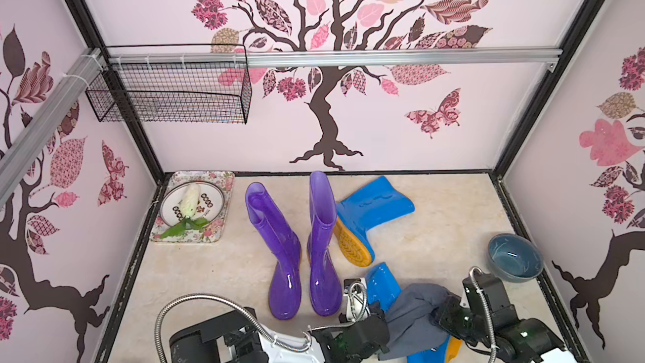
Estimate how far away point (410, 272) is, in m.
0.983
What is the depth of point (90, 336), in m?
0.886
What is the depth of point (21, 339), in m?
0.660
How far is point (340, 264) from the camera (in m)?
1.014
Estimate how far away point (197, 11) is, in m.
0.865
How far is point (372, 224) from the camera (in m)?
1.085
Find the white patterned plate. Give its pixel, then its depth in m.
(212, 199), 1.149 m
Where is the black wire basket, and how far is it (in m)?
(206, 94), 0.821 m
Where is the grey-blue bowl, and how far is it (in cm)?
(513, 259), 100.4 cm
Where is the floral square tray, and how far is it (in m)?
(195, 206), 1.098 m
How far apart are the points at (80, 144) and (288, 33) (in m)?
0.578
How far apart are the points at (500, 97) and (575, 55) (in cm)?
20.8
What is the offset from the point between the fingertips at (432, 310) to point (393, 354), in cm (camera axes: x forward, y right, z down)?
-4.3, -9.8, 8.4
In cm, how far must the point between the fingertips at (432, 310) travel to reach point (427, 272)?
17.4
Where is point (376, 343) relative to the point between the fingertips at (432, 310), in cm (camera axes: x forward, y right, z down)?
-19.3, -16.1, 0.2
